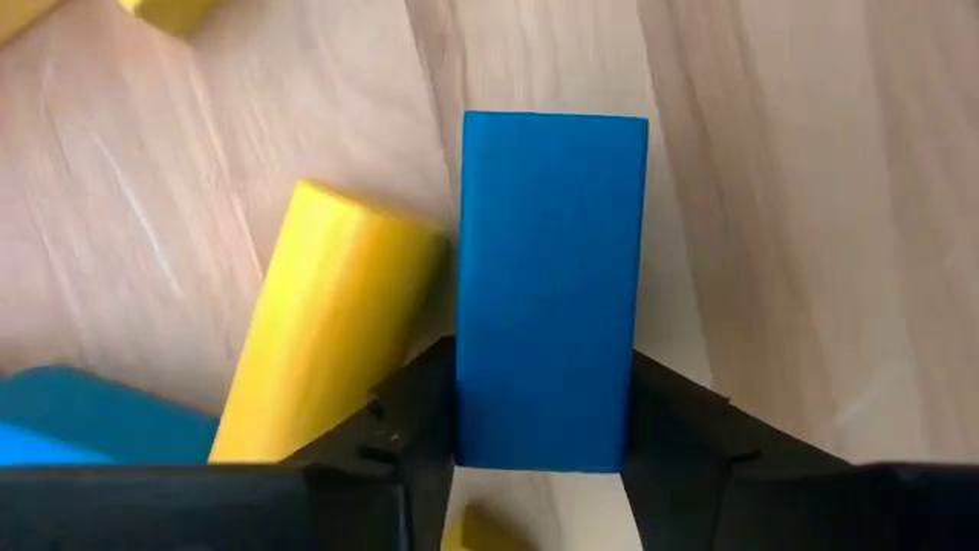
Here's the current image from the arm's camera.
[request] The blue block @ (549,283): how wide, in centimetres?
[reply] Approx. 2.9 cm.
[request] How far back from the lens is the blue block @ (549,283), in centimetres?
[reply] Approx. 8.2 cm.
